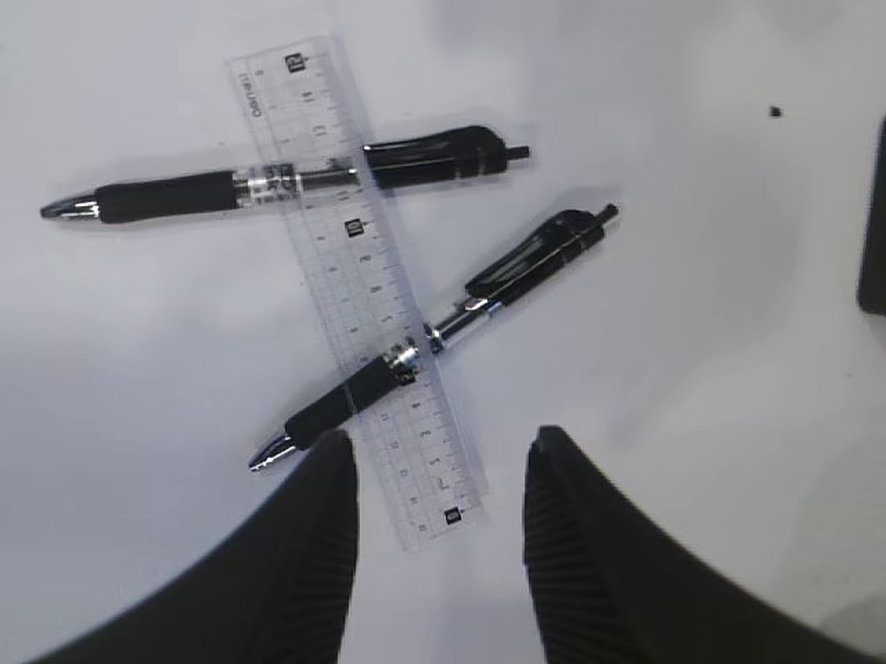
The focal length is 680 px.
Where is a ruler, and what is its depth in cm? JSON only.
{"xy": [294, 100], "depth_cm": 20.5}
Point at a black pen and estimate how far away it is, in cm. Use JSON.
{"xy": [571, 231], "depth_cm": 22.5}
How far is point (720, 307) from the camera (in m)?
0.250
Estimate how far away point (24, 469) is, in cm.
20.8
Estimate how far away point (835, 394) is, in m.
0.264
